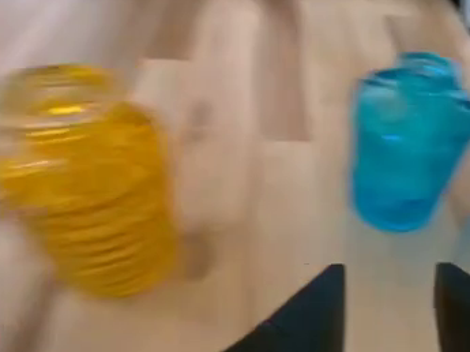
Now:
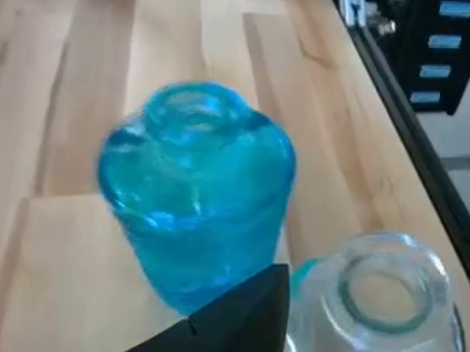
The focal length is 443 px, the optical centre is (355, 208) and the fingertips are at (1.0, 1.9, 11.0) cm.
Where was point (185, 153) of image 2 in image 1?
[413, 96]
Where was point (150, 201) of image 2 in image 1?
[389, 125]
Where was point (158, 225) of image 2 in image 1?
[392, 143]
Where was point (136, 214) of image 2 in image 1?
[376, 132]
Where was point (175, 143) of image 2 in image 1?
[408, 89]
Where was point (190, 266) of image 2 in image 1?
[399, 181]
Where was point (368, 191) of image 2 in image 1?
out of view
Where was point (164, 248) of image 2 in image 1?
[386, 164]
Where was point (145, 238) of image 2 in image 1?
[378, 151]
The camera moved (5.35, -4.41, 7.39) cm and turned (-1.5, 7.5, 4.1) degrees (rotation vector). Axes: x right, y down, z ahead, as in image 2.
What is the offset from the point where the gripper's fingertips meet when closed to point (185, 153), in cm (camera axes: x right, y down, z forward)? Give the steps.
Same point in image 1: (413, 96)
Lens distortion: small
With the camera's turn undone = (413, 96) rotated by (1.5, -7.5, -4.1) degrees = (346, 83)
Disparity in x = 346 − 185 = 161 px
Pixels from centre = 346 − 355 = -9 px
Depth = (focal length × move right − pixels from centre × move ahead) ÷ disparity = (443 × 5.35 − (-9) × 7.39) ÷ 161 = (2370.05 − (-66.51)) ÷ 161 = 2436.56 ÷ 161 = 15.1 cm
Right of the camera = (x − centre x) × depth ÷ focal length = (185 − 355) × 15.1 ÷ 443 = -5.8 cm
Down from the camera = (y − centre y) × depth ÷ focal length = (153 − 208) × 15.1 ÷ 443 = -1.9 cm
From the fingertips = (right, down, depth) − fingertips = (-5.8, -1.9, 15.1) − (1.0, 1.9, 11.0) = (-6.8, -3.8, 4.1) cm
Would the fingertips close on that exact spot? no
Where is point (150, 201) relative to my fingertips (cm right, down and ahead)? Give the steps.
Same point in image 1: (389, 125)
Lens distortion: small
With the camera's turn undone = (389, 125) rotated by (1.5, -7.5, -4.1) degrees = (325, 113)
Disparity in x = 325 − 150 = 175 px
Pixels from centre = 325 − 355 = -30 px
Depth = (focal length × move right − pixels from centre × move ahead) ÷ disparity = (443 × 5.35 − (-30) × 7.39) ÷ 175 = (2370.05 − (-221.7)) ÷ 175 = 2591.75 ÷ 175 = 14.8 cm
Right of the camera = (x − centre x) × depth ÷ focal length = (150 − 355) × 14.8 ÷ 443 = -6.8 cm
Down from the camera = (y − centre y) × depth ÷ focal length = (201 − 208) × 14.8 ÷ 443 = -0.2 cm
From the fingertips = (right, down, depth) − fingertips = (-6.8, -0.2, 14.8) − (1.0, 1.9, 11.0) = (-7.8, -2.1, 3.8) cm
Would the fingertips close on that exact spot? no
